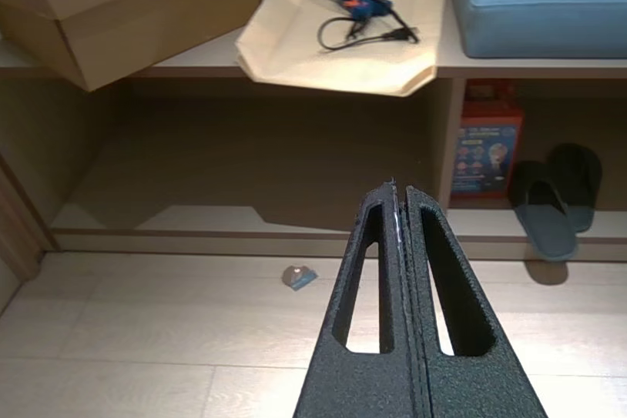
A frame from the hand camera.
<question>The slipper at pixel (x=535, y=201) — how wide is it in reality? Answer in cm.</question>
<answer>That'd be about 9.0 centimeters.</answer>
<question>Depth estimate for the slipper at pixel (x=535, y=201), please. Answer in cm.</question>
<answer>The depth is 100.9 centimeters.</answer>
